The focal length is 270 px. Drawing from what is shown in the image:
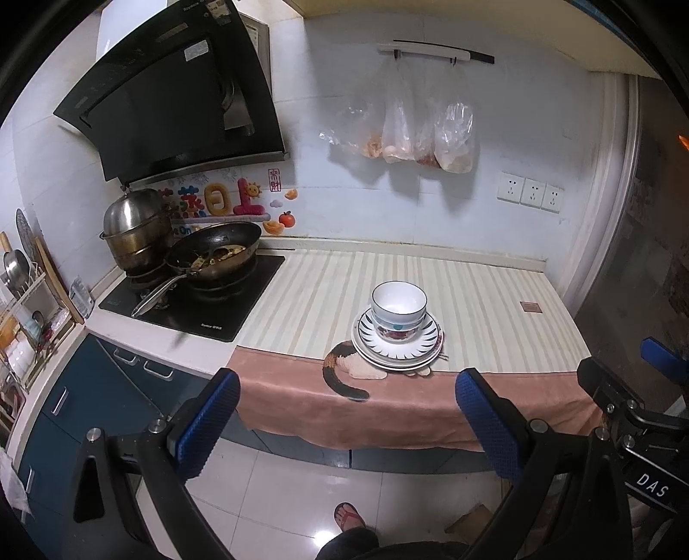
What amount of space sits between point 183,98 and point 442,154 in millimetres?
667

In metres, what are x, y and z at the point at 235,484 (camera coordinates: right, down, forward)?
(-0.512, 0.875, 0.889)

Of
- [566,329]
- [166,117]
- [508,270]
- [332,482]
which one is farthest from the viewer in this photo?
[332,482]

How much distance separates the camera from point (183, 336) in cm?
60.4

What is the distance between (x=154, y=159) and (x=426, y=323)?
0.886 m

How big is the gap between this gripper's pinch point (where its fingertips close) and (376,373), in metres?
0.419

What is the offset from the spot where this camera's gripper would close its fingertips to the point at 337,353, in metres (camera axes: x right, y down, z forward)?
(-0.023, 0.099, 0.437)

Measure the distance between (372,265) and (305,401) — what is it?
49.1cm

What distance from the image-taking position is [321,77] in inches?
22.21

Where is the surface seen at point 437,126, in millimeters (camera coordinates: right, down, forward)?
(219, -406, 530)

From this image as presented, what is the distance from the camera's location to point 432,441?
530 millimetres

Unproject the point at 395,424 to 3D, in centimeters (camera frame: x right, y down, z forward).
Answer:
(10.0, 27.8, 50.0)

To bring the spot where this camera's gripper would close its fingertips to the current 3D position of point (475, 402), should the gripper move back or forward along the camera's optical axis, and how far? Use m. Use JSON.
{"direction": "back", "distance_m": 0.039}

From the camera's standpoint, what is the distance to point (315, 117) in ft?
2.127

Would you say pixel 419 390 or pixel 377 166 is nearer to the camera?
pixel 419 390

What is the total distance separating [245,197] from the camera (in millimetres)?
846

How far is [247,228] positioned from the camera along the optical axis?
31.34 inches

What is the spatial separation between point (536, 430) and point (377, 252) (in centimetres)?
86.1

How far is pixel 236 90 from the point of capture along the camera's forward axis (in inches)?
19.64

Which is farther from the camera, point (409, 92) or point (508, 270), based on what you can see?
point (508, 270)

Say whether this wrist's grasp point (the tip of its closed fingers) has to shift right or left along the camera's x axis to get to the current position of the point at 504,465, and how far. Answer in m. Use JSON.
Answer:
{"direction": "right", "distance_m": 0.052}

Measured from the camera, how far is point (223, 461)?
3.198ft

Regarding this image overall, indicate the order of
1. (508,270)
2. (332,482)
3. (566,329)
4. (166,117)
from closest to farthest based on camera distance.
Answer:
(166,117), (566,329), (508,270), (332,482)

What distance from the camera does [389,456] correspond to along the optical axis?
747 millimetres

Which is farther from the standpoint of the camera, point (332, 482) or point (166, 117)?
point (332, 482)

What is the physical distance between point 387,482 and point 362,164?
48.41 inches

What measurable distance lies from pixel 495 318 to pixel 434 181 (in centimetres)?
44.0
